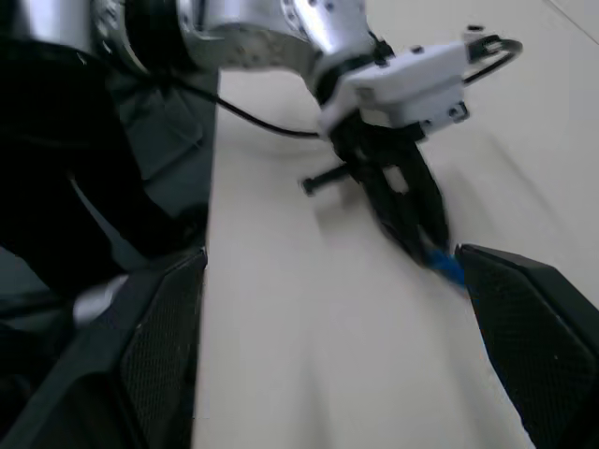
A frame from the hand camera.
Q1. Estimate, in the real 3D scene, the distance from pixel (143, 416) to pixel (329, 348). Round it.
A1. 17 cm

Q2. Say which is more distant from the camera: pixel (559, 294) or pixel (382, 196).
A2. pixel (382, 196)

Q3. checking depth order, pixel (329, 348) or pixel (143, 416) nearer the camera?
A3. pixel (143, 416)

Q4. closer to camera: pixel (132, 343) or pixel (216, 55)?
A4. pixel (132, 343)

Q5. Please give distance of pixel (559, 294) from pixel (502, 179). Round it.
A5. 24 cm

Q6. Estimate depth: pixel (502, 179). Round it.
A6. 27 cm

